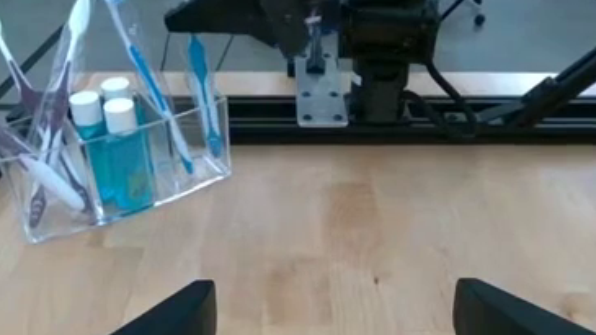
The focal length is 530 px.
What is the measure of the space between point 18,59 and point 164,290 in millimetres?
2923

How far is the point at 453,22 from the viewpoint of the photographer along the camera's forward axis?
338.9 cm

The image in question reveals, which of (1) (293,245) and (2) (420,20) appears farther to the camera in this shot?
(2) (420,20)

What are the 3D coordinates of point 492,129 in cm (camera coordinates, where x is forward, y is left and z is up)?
(52.7, -19.0, 3.6)

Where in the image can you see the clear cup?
[120, 165]

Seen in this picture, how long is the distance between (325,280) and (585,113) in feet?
1.189

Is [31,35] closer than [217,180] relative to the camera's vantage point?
No

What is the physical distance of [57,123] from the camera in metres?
0.405

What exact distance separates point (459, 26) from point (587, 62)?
2984mm

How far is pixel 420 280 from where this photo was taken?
37.9 centimetres

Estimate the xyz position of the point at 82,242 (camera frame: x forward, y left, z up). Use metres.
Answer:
(0.407, 0.169, -0.059)

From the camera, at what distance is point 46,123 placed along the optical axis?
403 millimetres

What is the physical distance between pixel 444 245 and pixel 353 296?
0.304 feet

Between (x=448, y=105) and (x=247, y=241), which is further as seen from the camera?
(x=448, y=105)

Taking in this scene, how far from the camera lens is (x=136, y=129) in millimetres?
405

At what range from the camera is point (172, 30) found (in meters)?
0.409

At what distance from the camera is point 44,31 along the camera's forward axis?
3203 millimetres

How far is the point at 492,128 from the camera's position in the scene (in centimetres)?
52.6
